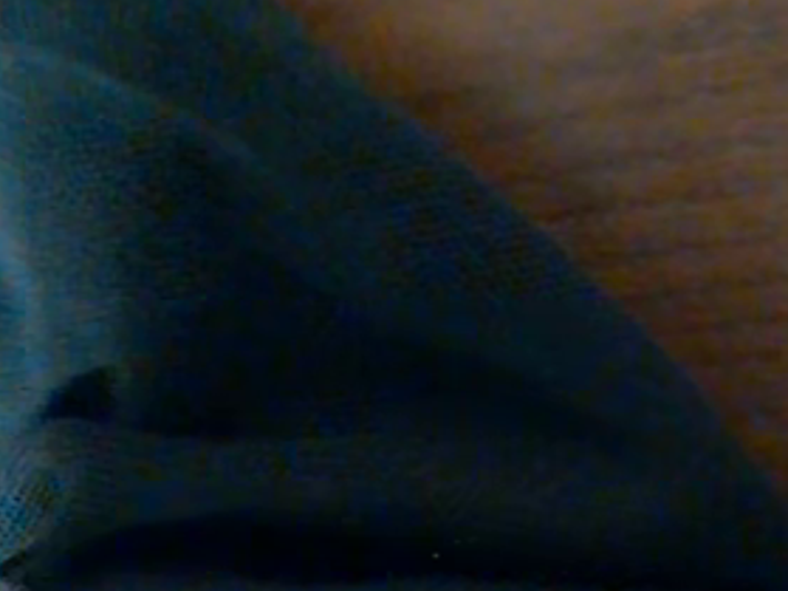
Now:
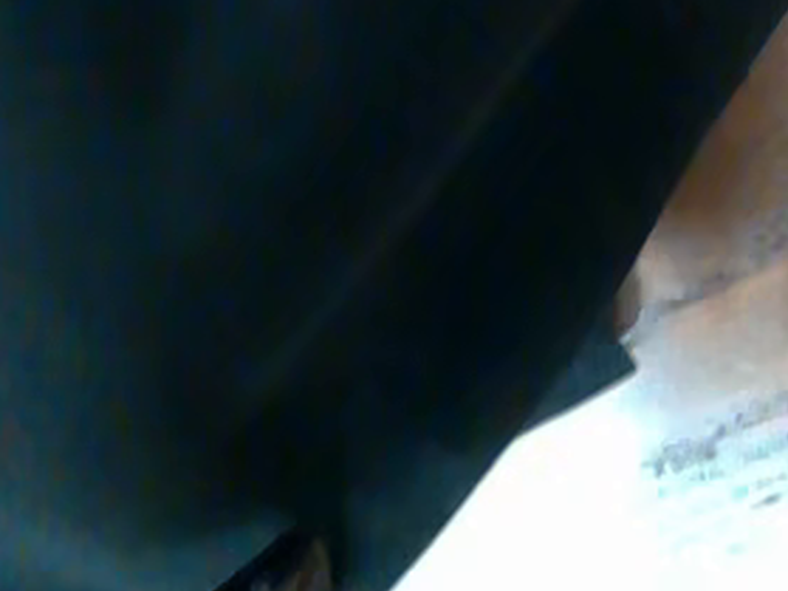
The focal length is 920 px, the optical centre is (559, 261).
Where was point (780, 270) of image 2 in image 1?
out of view
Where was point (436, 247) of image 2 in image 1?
out of view
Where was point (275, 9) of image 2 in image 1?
out of view
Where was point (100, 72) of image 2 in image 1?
out of view
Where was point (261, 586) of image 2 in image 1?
on the gripper
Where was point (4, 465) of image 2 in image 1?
out of view
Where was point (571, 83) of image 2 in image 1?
out of view
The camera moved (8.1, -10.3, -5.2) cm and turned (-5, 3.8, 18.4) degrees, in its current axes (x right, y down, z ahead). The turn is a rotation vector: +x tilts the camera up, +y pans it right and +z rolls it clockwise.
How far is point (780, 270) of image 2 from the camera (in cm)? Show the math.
Same point in image 1: out of view, so can't triangulate
Depth by eye: about 11.6 cm
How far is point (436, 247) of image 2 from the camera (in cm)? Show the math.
Same point in image 1: out of view, so can't triangulate
Depth by eye: about 11.5 cm
